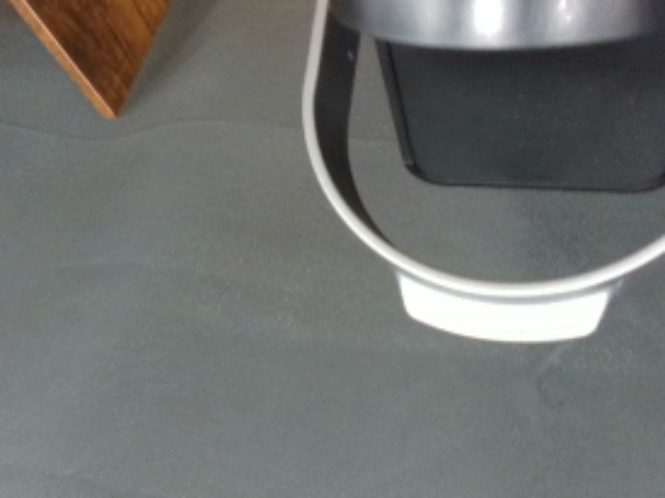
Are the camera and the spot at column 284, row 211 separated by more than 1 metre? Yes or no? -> No
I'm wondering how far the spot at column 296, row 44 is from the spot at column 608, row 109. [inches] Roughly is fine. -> 13 inches
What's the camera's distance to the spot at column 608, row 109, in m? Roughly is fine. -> 0.30 metres
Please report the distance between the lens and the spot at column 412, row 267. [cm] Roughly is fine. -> 20 centimetres
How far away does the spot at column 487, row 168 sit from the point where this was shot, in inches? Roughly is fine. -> 14 inches
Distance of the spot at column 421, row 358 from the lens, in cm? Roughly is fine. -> 42 centimetres
